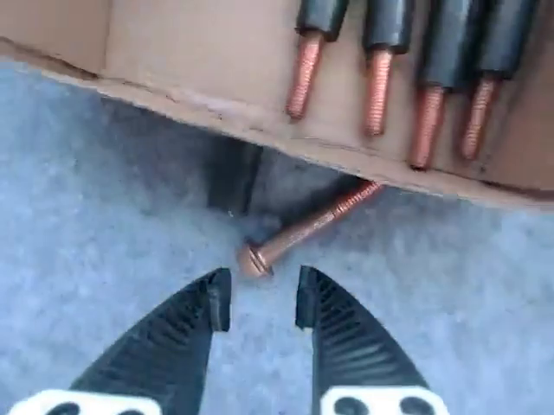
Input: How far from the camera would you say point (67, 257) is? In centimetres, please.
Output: Point (67, 257) sits about 20.3 cm away.
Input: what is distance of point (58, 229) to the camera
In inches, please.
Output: Estimated at 7.9 in.
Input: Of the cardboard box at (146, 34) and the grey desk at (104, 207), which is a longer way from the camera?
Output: the grey desk
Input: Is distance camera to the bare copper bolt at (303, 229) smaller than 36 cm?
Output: yep
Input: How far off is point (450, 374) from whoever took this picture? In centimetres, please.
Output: I'd estimate 17.5 cm.
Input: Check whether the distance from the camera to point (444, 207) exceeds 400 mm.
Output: nope
